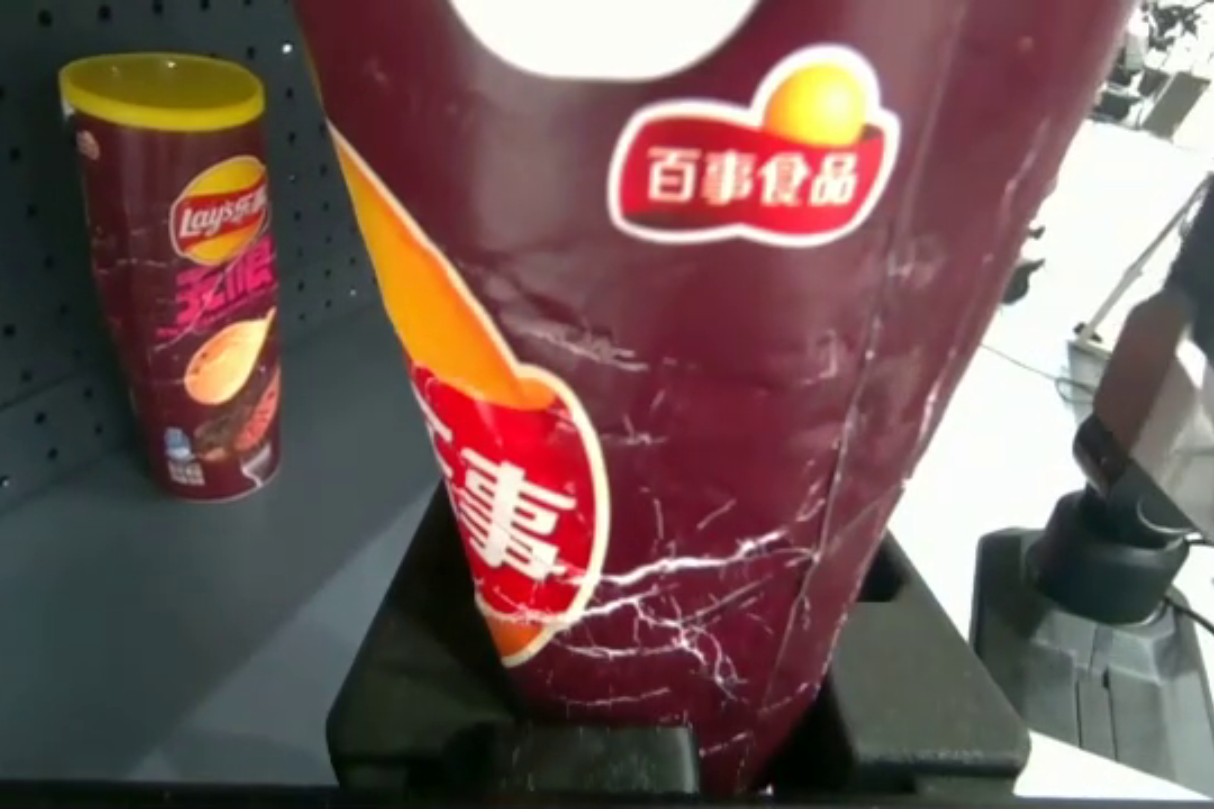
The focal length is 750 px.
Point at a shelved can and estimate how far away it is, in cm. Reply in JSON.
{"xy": [160, 108], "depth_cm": 27.1}
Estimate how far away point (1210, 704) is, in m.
0.403
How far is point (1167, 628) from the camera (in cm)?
43.9
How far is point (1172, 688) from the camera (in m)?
0.407
